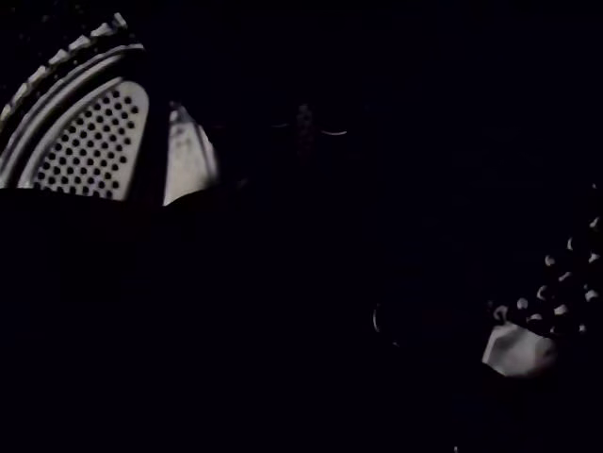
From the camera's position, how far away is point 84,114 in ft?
1.421

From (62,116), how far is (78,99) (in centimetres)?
3.7

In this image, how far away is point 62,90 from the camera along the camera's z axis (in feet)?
1.298

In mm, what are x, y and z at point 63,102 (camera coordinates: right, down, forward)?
(-372, -199, 428)

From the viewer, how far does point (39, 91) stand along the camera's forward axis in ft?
1.309

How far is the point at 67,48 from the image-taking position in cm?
36.9

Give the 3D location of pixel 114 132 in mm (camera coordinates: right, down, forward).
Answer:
(-286, -149, 417)

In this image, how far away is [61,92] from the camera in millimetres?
401

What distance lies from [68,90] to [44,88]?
0.063 metres

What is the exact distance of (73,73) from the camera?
38.3 centimetres

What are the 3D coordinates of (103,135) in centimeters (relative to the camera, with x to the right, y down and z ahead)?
(-28.9, -13.9, 39.9)

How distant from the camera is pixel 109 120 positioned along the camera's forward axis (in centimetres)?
39.6

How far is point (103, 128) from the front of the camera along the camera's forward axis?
0.417 metres

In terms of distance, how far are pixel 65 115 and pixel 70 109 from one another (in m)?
0.027

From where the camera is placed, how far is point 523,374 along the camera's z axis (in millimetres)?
140
